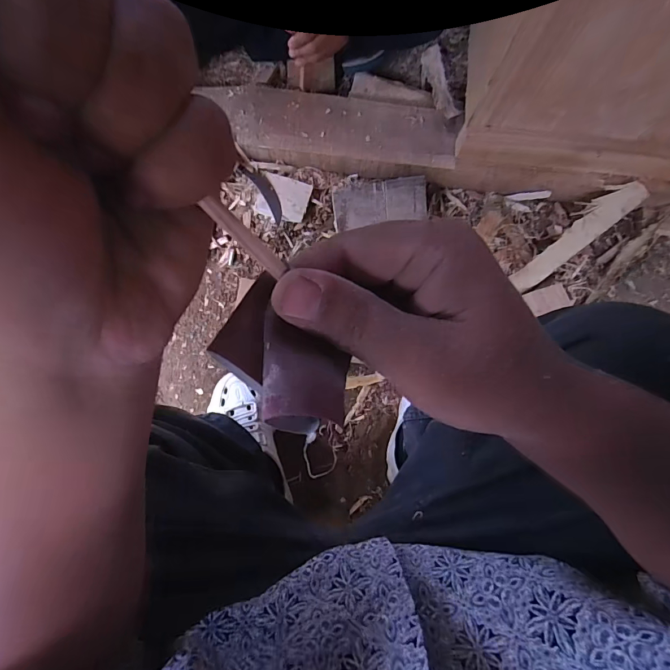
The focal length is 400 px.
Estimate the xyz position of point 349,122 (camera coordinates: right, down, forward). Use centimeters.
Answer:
(2.8, -39.3, 75.1)

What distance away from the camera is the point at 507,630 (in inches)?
9.16

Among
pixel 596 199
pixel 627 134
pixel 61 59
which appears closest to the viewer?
pixel 61 59

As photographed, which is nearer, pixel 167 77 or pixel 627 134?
pixel 167 77

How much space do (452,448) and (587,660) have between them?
0.556 ft

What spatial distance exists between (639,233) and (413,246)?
84.3 centimetres

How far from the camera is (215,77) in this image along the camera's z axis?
822mm

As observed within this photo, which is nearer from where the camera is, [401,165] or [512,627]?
[512,627]

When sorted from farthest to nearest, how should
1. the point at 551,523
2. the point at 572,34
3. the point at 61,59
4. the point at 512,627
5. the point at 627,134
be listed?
the point at 627,134 → the point at 572,34 → the point at 551,523 → the point at 512,627 → the point at 61,59

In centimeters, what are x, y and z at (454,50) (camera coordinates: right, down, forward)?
(24.7, -58.9, 83.8)

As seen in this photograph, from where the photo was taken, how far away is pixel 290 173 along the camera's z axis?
30.61 inches

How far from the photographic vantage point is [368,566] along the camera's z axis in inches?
11.57

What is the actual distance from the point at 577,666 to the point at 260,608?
19.1 cm

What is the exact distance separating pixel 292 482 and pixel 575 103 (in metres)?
0.738

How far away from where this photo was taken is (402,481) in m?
0.425

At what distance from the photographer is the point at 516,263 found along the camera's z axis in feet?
2.471

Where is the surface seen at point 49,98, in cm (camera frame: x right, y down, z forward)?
(-6.5, -5.4, 9.2)

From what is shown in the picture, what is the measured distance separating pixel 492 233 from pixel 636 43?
32.5cm

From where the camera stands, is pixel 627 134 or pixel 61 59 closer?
pixel 61 59

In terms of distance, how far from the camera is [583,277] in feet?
2.488

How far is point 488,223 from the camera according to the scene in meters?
0.767

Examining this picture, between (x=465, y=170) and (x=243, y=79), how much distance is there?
19.15 inches

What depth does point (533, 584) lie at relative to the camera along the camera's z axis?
242 millimetres
